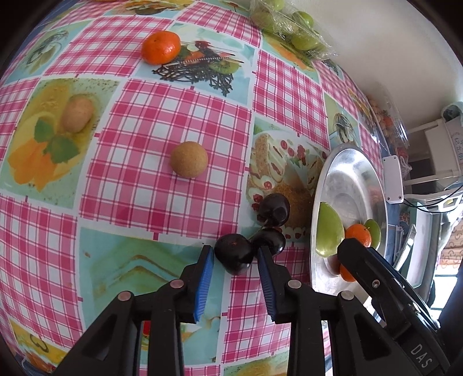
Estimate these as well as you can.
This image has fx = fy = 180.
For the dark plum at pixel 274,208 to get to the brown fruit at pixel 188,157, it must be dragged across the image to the left.
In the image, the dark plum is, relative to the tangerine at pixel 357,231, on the left.
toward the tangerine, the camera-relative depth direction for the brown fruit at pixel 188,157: farther
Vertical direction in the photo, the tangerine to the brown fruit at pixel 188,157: up.
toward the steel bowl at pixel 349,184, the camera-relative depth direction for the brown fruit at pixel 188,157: farther
